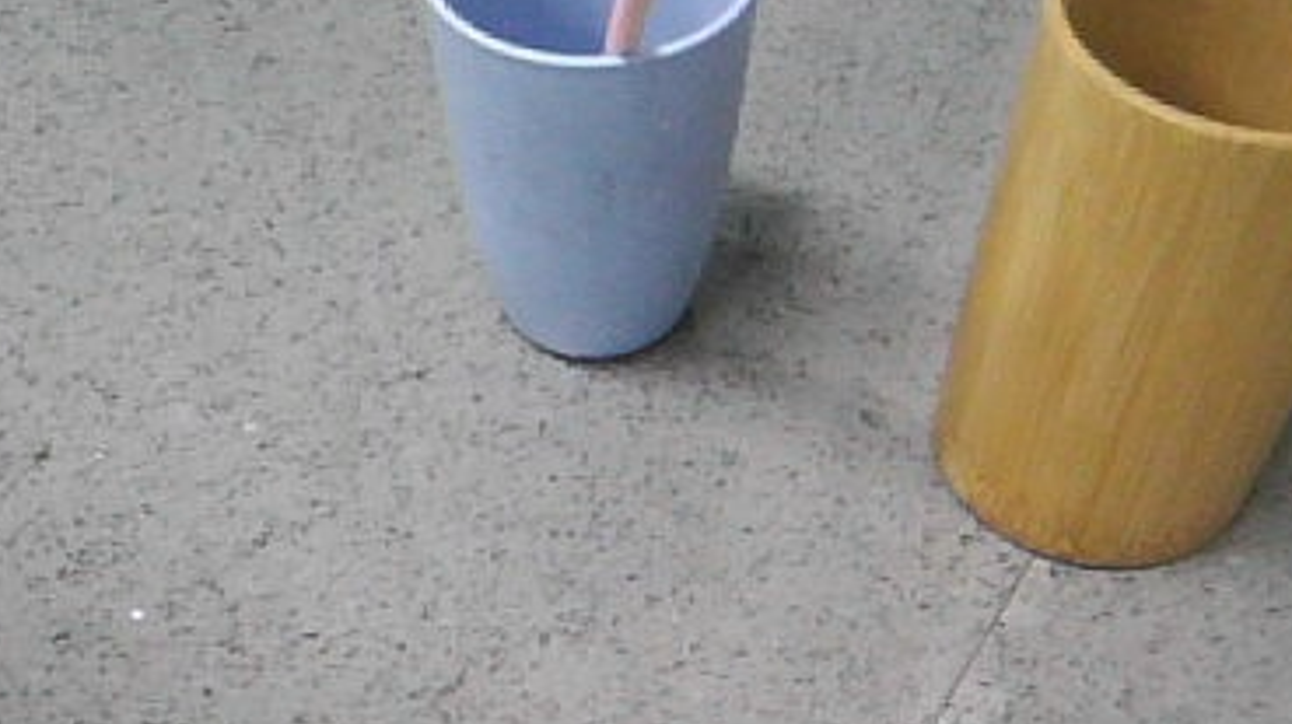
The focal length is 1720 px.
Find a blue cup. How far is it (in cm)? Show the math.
Pixel: (589, 152)
Endpoints: (449, 135), (745, 78)
Size in the image = sqrt((745 - 449)^2 + (135 - 78)^2) = 301 px
Physical size: about 7.1 cm
Depth = focal length * physical size / size in the image = 1720 * 7.1 / 301 = 40.6 cm
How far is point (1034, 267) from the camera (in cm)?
36.7
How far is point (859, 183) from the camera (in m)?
0.508
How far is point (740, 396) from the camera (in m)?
0.457
